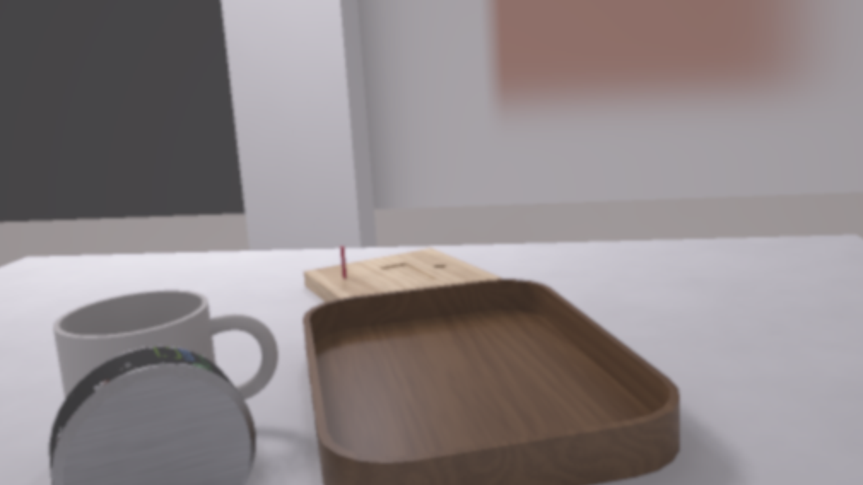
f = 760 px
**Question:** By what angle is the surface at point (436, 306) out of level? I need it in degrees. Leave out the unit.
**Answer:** 90

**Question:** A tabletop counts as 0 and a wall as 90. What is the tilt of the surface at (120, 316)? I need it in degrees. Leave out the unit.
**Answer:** 90

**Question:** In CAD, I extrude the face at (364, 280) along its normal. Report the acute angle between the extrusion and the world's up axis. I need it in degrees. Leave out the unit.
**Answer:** 0

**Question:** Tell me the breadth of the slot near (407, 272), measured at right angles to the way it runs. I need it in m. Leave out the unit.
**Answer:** 0.03

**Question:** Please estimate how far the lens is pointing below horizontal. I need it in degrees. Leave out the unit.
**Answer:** 13

